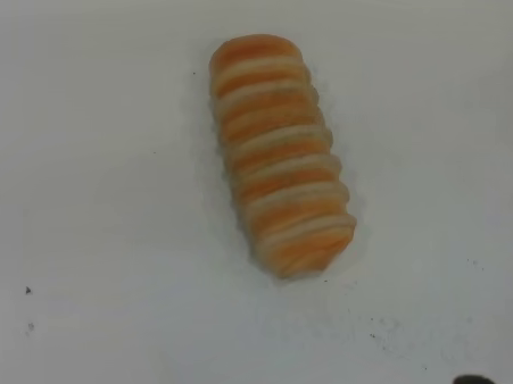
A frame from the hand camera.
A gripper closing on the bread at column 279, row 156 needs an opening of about 56 millimeters.
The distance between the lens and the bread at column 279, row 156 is 341 millimeters.
